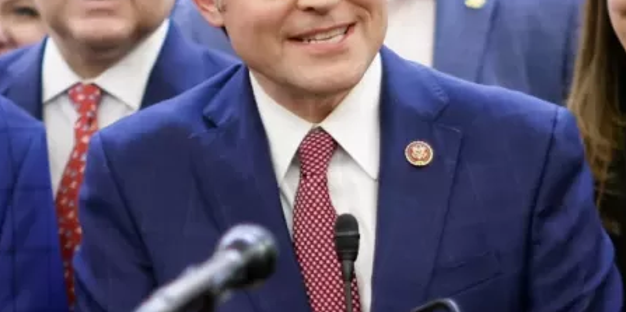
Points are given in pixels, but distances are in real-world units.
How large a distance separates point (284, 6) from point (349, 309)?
0.86 m

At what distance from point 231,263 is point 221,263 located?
2 centimetres

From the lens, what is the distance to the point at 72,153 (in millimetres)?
9196

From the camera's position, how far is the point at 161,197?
734 centimetres

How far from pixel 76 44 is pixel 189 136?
80.8 inches

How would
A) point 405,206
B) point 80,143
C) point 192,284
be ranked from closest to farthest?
point 192,284 → point 405,206 → point 80,143

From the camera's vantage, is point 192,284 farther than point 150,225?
No

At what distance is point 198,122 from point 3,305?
55cm

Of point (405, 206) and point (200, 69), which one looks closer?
point (405, 206)

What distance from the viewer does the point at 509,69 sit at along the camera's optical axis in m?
9.90

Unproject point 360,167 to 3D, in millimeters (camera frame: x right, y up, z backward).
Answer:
(91, -21, -7421)

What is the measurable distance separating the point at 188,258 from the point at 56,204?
176 cm

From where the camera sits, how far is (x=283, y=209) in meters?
7.40

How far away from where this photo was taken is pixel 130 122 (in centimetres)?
752

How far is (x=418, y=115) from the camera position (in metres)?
7.45

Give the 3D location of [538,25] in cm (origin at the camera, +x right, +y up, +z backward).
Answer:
(58, 33, -998)

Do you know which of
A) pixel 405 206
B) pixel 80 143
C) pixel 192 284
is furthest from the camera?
pixel 80 143

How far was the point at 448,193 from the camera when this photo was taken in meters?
7.32

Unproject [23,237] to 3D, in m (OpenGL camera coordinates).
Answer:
(-0.58, -0.16, -7.76)

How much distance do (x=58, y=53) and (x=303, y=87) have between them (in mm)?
2387

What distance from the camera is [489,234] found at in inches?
286

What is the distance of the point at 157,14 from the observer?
9.61 m
